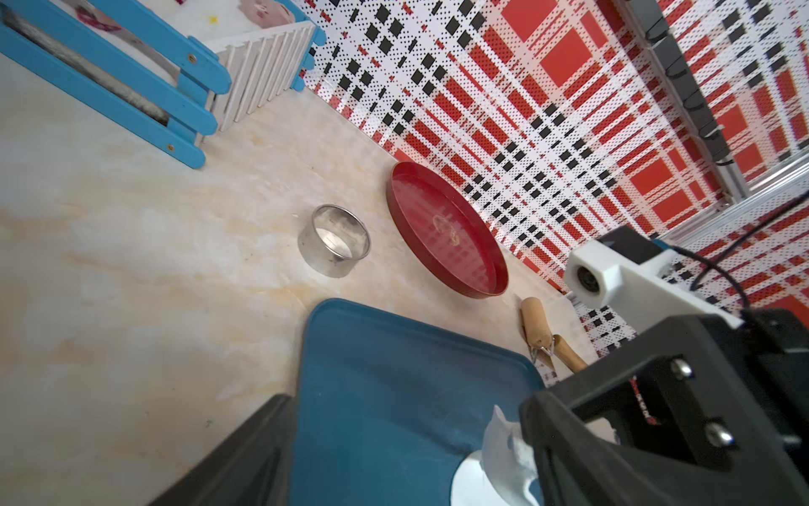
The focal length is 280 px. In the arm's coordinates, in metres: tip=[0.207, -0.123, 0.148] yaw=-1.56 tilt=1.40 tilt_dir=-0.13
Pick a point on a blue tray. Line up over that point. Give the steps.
Blue tray: at (403, 385)
Spot straight below the gripper: (258, 496)
Offset right in the picture ≈ 0.100 m
Offset up in the picture ≈ 0.091 m
Picture right, in the arm's axes = (cos(yaw), sin(yaw)) = (cos(-1.56), sin(-1.56)) = (0.011, -1.000)
Picture up, in the arm's axes = (-sin(yaw), cos(yaw)) = (1.000, 0.011)
Move = offset right × picture right + offset up × picture up = 0.100 × (0.011, -1.000) + 0.091 × (1.000, 0.011) = (0.092, -0.099) m
Target = tip + move = (0.207, -0.123) + (0.092, -0.099) = (0.299, -0.222) m
Distance to move = √(0.092² + (-0.099)²) = 0.135 m
Lined up before the move (within 0.02 m)? 0.135 ≥ 0.02, so no
